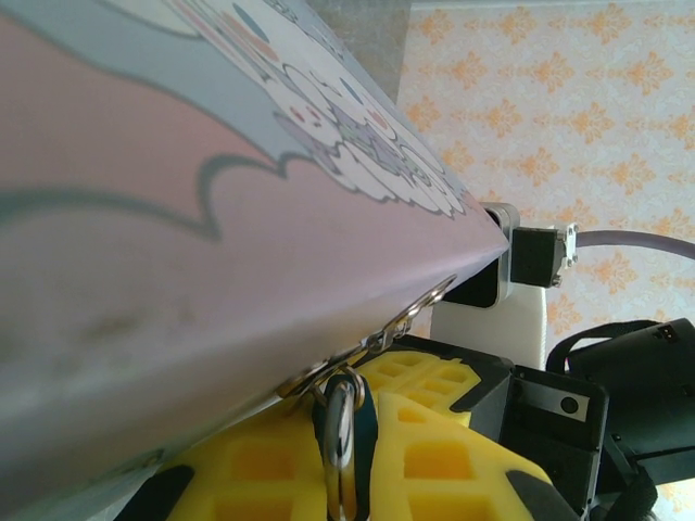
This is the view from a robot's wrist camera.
<question>Where along the depth axis is pixel [489, 461], counting from the camera?
Options: 0.064 meters | 0.038 meters</question>
<answer>0.064 meters</answer>
<question>How far does pixel [620, 70] lie from the point of view of this shot?
Options: 0.408 meters | 0.608 meters</question>
<answer>0.608 meters</answer>
<question>Please report how much more distance separates the camera from pixel [605, 293] than from pixel [592, 423].
Options: 0.179 meters | 0.287 meters | 0.111 meters | 0.460 meters</question>
<answer>0.460 meters</answer>
<question>In this picture, how far from the camera is pixel [652, 462]?
Options: 0.381 meters | 0.719 meters | 0.202 meters</question>
<answer>0.202 meters</answer>
<question>Need depth of pixel [396, 381] from the camera.
Options: 0.066 meters | 0.291 meters | 0.139 meters | 0.608 meters</question>
<answer>0.139 meters</answer>
<question>Need depth of pixel [567, 429] from the camera.
Options: 0.159 meters | 0.080 meters</question>
<answer>0.159 meters</answer>
